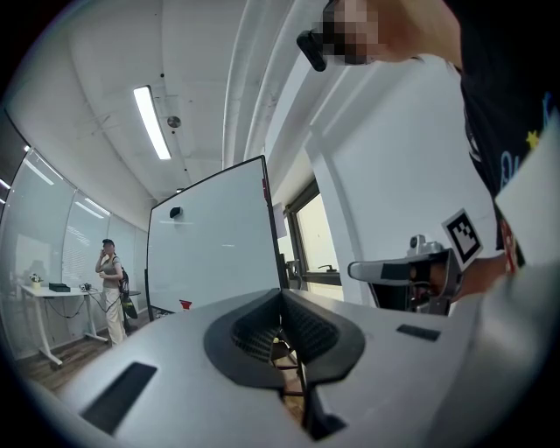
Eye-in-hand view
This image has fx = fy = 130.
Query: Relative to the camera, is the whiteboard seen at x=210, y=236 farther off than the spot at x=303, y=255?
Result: nope
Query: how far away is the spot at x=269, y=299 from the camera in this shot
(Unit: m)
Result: 0.090 m
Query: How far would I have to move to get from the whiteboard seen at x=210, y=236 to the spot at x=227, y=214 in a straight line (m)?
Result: 0.162 m
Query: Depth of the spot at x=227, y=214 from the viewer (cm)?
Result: 70.1 cm
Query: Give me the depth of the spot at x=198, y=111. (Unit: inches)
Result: 59.6 in
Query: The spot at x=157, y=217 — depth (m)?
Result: 0.915 m
